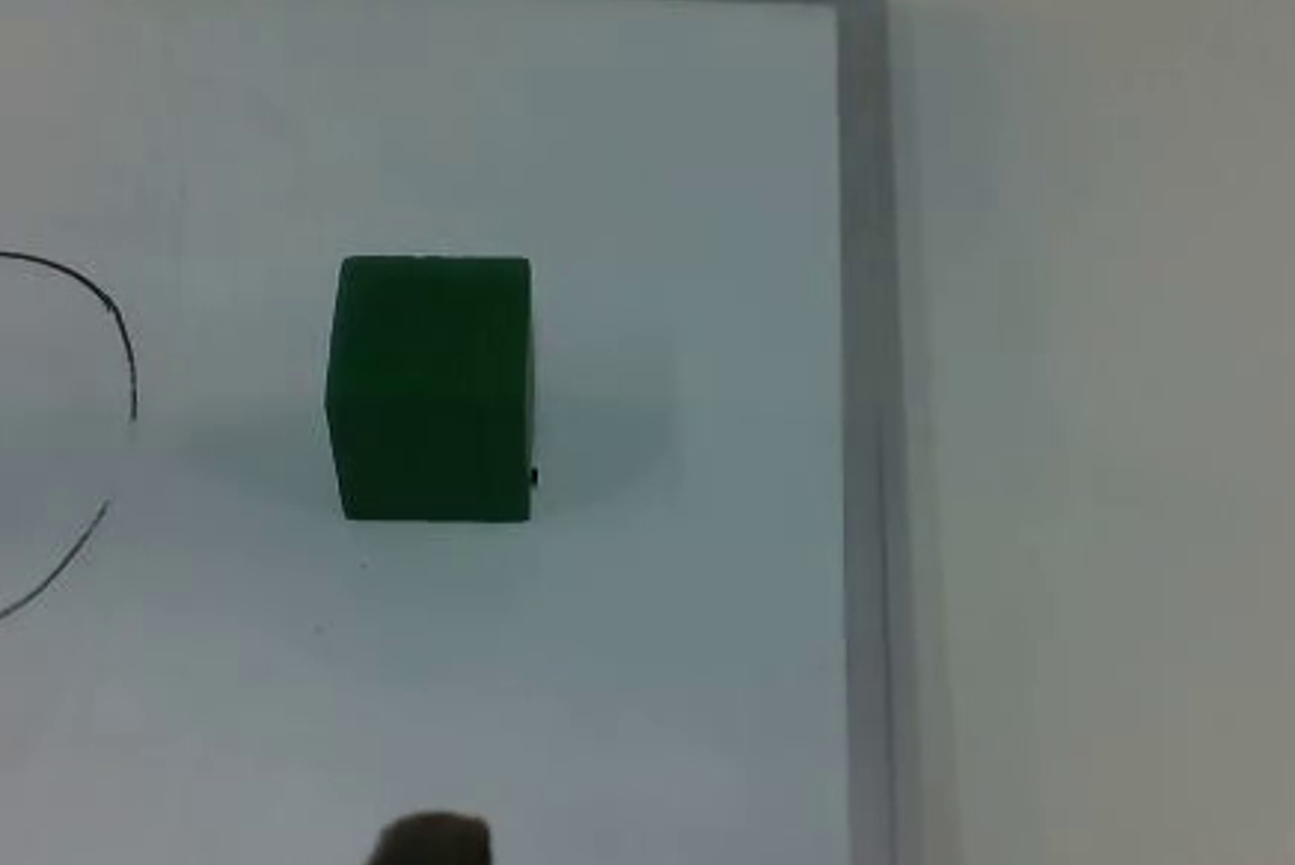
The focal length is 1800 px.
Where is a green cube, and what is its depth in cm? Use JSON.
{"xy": [429, 370], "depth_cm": 43.7}
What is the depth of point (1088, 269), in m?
0.53
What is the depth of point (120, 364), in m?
0.51
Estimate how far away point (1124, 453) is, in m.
0.49
